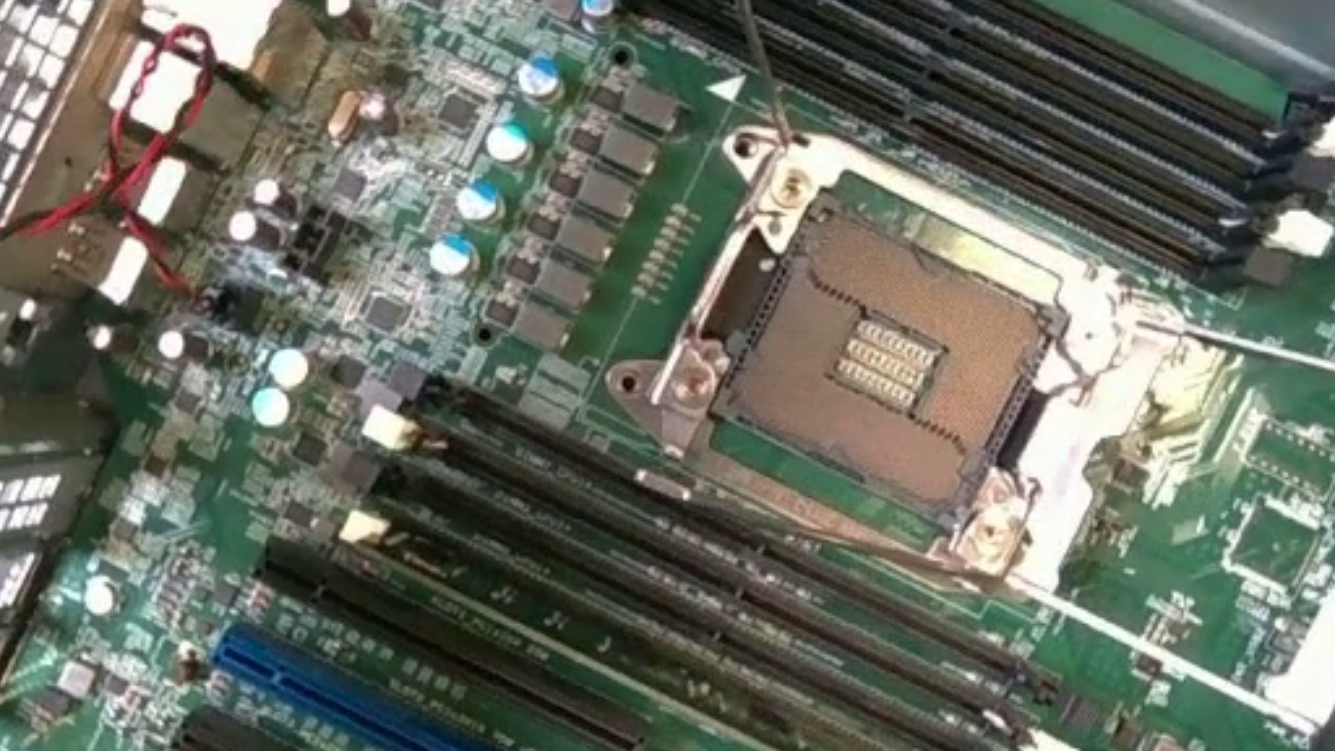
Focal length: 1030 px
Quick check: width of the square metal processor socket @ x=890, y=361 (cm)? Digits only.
5.9

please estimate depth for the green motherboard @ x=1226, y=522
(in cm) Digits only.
21.9

